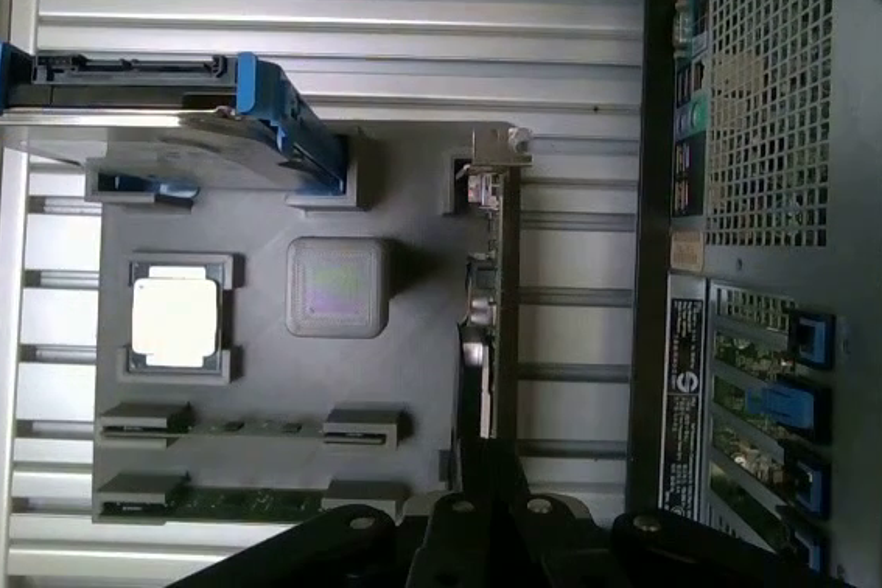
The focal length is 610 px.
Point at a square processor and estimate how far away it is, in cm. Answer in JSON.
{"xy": [338, 280], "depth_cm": 17.6}
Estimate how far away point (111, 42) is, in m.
0.33
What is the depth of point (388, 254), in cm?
18.1
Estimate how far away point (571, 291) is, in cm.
32.1
